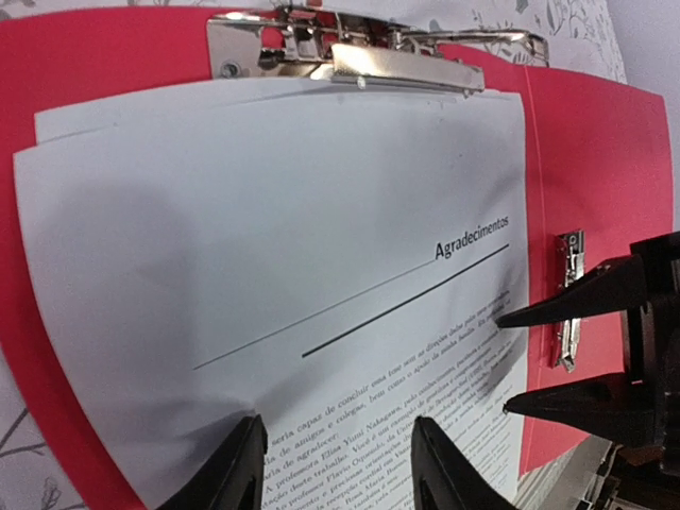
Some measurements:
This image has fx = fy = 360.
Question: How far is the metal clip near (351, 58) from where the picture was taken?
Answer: 3.6 inches

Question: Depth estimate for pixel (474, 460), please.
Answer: 7.0 inches

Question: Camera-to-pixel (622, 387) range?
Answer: 5.5 inches

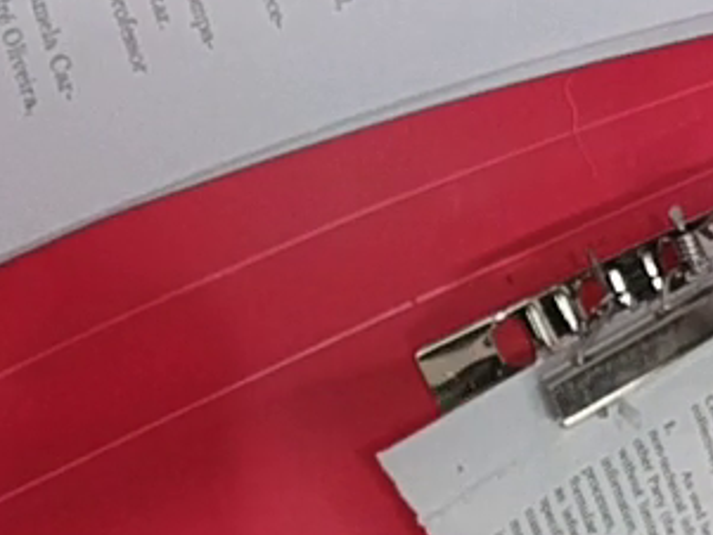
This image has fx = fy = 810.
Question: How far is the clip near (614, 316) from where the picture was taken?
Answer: 6.6 inches

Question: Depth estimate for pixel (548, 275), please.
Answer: 6.6 inches

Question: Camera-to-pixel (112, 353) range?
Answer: 5.6 inches

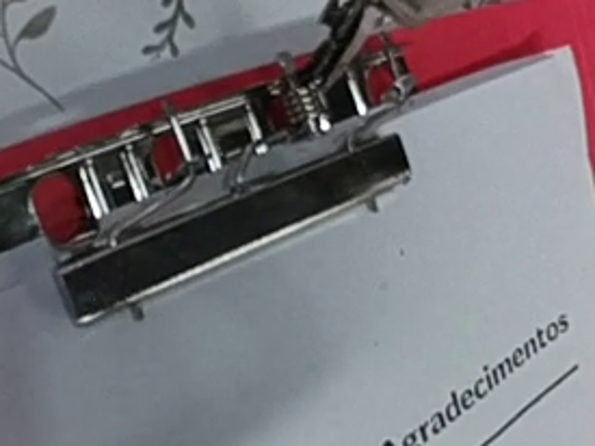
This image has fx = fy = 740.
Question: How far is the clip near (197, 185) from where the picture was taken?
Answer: 4.9 inches

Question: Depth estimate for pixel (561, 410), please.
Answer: 6.8 inches

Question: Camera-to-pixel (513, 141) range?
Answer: 6.4 inches

